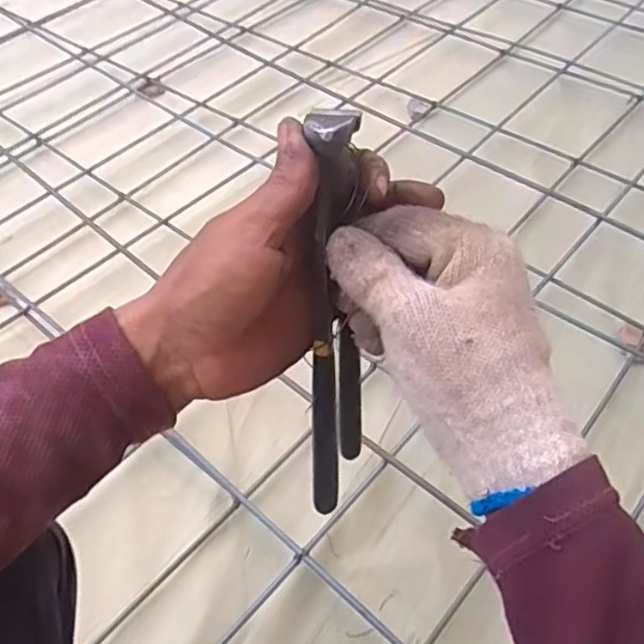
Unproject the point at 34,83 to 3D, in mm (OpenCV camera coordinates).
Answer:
(-589, -488, 1303)

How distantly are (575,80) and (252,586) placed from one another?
3.496 ft

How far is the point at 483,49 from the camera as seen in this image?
1.319m

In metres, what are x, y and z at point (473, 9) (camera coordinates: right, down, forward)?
(0.340, -0.703, 1.428)

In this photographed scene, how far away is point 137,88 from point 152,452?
0.834m

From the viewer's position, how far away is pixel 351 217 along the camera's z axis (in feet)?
0.960

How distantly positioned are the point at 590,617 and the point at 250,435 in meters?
0.593

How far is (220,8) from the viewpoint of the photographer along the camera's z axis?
1.499 metres

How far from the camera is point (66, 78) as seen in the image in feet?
4.293

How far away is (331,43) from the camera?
1.360m

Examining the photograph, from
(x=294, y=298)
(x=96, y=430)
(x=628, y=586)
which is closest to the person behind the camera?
(x=628, y=586)

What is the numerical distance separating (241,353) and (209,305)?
0.112 feet

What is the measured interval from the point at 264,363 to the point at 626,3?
150.4 centimetres

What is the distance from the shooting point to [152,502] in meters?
0.734

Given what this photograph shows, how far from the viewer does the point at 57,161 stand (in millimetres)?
1156

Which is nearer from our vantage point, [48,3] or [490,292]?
[490,292]

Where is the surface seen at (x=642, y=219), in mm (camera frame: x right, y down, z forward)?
(509, -163, 1008)

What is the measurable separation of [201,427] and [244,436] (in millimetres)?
56

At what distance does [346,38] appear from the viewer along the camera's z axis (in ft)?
4.508

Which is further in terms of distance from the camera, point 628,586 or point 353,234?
point 353,234

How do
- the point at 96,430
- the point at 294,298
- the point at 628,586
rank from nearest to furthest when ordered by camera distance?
the point at 628,586, the point at 96,430, the point at 294,298

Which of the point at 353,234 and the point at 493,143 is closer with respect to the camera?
the point at 353,234

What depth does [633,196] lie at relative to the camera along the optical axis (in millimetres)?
1034
